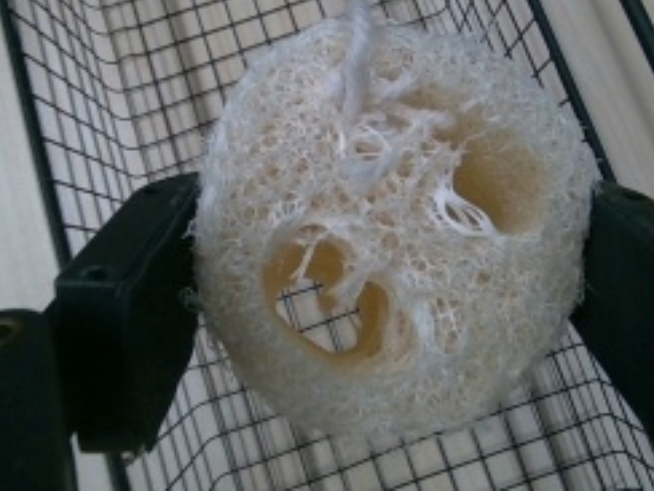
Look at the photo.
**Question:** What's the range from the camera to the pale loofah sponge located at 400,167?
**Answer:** 7.1 cm

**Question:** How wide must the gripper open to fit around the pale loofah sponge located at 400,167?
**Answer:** 5.4 cm

